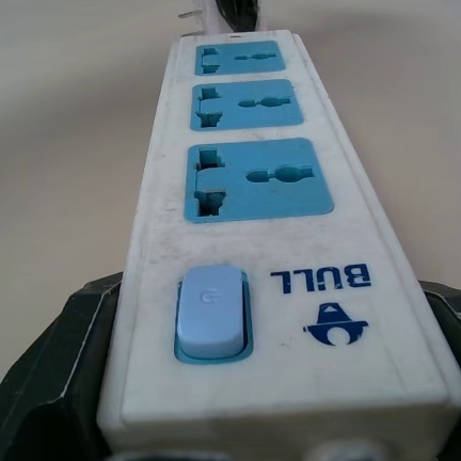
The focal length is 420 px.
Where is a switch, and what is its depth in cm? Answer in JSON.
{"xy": [210, 332], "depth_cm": 6.5}
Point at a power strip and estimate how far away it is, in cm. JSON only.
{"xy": [277, 334], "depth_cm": 6.7}
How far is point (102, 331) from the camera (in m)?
0.07
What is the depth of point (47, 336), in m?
0.07
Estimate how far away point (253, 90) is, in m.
0.13
